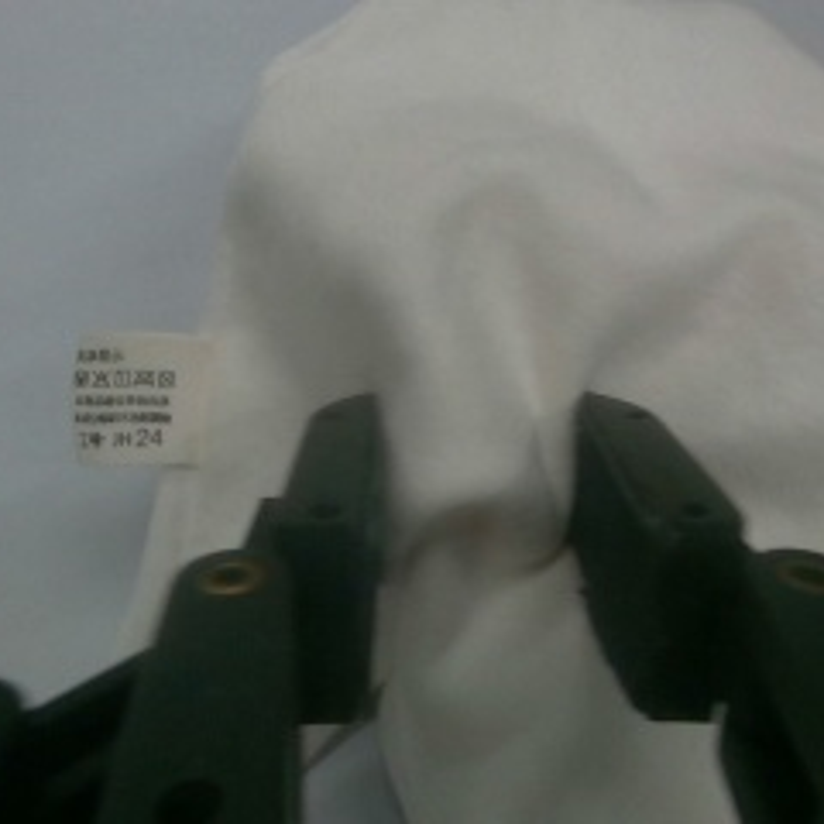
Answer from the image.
Q: Find the distance between the white cloth seen at <636, 293> and the camera. Tell me briefly.
A: Approximately 5.2 inches.
Q: Any idea how wide the small printed label seen at <132, 399> is? Tell me briefly.
A: I'd say 0.9 inches.
